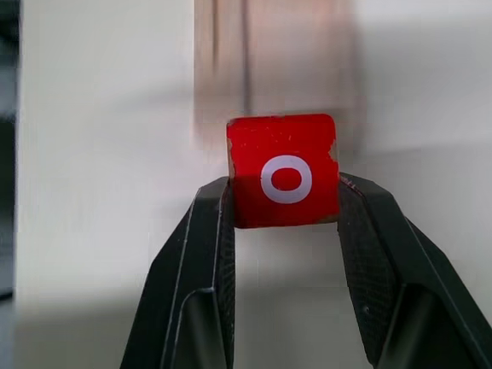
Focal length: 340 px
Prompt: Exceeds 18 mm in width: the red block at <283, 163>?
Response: yes

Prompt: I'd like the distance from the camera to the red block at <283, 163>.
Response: approx. 96 mm

